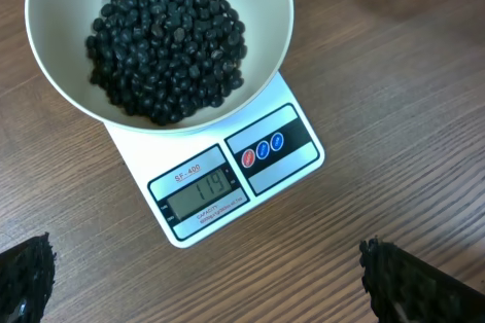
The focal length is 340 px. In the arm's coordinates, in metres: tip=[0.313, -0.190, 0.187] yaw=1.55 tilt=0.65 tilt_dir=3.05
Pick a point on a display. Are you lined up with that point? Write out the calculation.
Display: pixel (211, 185)
Where the gripper would land if lowered straight down: (202, 220)
Error right in the image ~ 0.007 m
Error up in the image ~ 0.029 m
Image right, in the arm's axes = (cos(yaw), sin(yaw)) = (cos(1.55), sin(1.55)) = (0.021, 1.000)
Image up, in the arm's axes = (-sin(yaw), cos(yaw)) = (-1.000, 0.021)
Move = error right * image right + error up * image up = 0.007 * (0.021, 1.000) + 0.029 * (-1.000, 0.021) = (-0.029, 0.008) m
New position = tip + move = (0.313, -0.190) + (-0.029, 0.008) = (0.284, -0.182) m
Length of the move = sqrt((-0.029)**2 + 0.008**2) = 0.030 m
Lined up (within 0.02 m)? 0.030 >= 0.02, so no
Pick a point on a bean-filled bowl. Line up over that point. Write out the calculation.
Bean-filled bowl: pixel (161, 28)
Where the gripper would land if lowered straight down: (202, 220)
Error right in the image ~ -0.035 m
Error up in the image ~ 0.145 m
Image right, in the arm's axes = (cos(yaw), sin(yaw)) = (cos(1.55), sin(1.55)) = (0.021, 1.000)
Image up, in the arm's axes = (-sin(yaw), cos(yaw)) = (-1.000, 0.021)
Move = error right * image right + error up * image up = -0.035 * (0.021, 1.000) + 0.145 * (-1.000, 0.021) = (-0.146, -0.032) m
New position = tip + move = (0.313, -0.190) + (-0.146, -0.032) = (0.167, -0.222) m
Length of the move = sqrt((-0.146)**2 + (-0.032)**2) = 0.149 m
Already lined up (within 0.02 m)? 0.149 >= 0.02, so no
